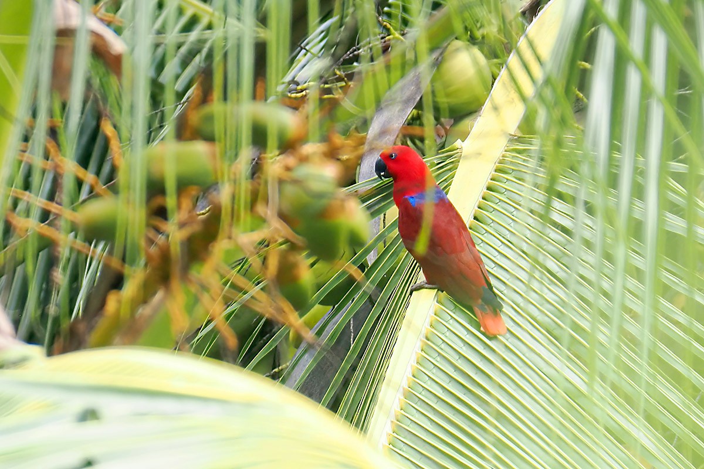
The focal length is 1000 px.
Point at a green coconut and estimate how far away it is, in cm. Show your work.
Location: (258, 122)
Edges: (195, 116), (305, 129)
Apparent span = sqrt((305 - 195)**2 + (129 - 116)**2) = 111 px
Real span ~ 18.0 cm
Depth = focal length * real span / apparent span = 1000 * 18.0 / 111 = 162.2 cm
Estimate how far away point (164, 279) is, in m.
1.595
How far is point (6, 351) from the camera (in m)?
1.376
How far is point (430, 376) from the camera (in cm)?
179.0
